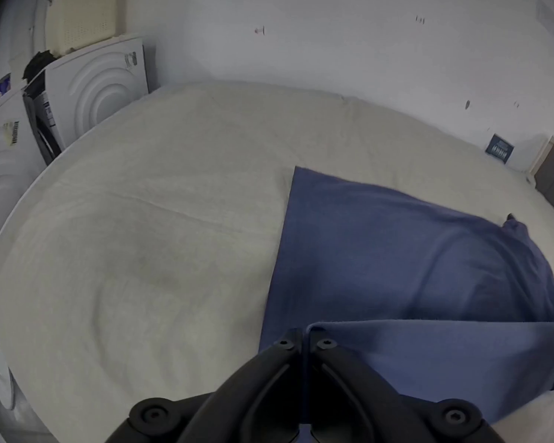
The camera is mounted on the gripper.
### Along the viewing direction, how far away is the spot at pixel x=168, y=81? In centimeters, please. Round it. Answer in a sentence.
Looking through the camera, the spot at pixel x=168, y=81 is about 95 cm away.

### From the camera's point of view, is the spot at pixel x=181, y=360 or the spot at pixel x=378, y=76 farther away? Answer in a sentence.
Of the spot at pixel x=378, y=76 and the spot at pixel x=181, y=360, the one with the larger depth is the spot at pixel x=378, y=76.

### If I'm looking through this camera, how far away is the spot at pixel x=439, y=212? In centimeters, please. Round it. Answer in a sentence.
From where the picture was taken, the spot at pixel x=439, y=212 is about 29 cm away.

### Estimate the camera's range to the spot at pixel x=332, y=158. In centimeters, please. Round it. Answer in a sentence.
The spot at pixel x=332, y=158 lies at roughly 37 cm from the camera.

### Find how much deeper the spot at pixel x=468, y=240 is than the spot at pixel x=158, y=355 in this image. In centimeters, please. Round it. Answer in a sentence.
Along the optical axis, the spot at pixel x=468, y=240 lies beyond the spot at pixel x=158, y=355 by 10 cm.

